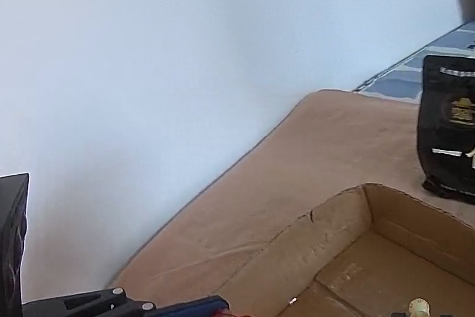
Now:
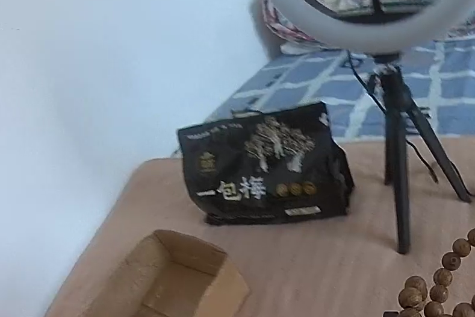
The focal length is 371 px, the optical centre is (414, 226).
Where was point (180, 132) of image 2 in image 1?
[430, 61]
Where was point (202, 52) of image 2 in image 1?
out of view
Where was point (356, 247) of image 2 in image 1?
out of view
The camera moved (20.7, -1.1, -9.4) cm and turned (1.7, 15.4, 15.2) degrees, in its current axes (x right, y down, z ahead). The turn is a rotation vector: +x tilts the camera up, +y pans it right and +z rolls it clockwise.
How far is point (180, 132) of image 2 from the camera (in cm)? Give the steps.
In image 1: (430, 61)
Lens distortion: too large to triangulate
Depth by eye ≈ 42.7 cm
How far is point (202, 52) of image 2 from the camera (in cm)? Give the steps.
In image 1: out of view, so can't triangulate
Depth by eye ≈ 78.0 cm
